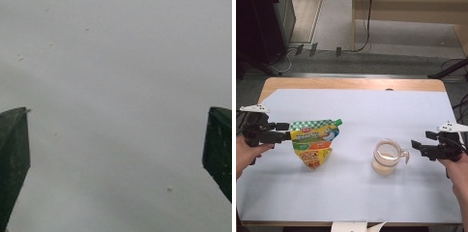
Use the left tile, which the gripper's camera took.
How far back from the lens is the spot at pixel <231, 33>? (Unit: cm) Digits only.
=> 23.2
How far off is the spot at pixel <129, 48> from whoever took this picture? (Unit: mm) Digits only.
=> 233
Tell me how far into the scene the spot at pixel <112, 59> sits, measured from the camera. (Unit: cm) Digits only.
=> 22.8
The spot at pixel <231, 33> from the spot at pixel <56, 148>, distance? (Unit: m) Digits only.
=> 0.168
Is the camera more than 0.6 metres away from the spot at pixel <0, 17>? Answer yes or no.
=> No.
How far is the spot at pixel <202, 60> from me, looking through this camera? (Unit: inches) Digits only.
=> 8.6
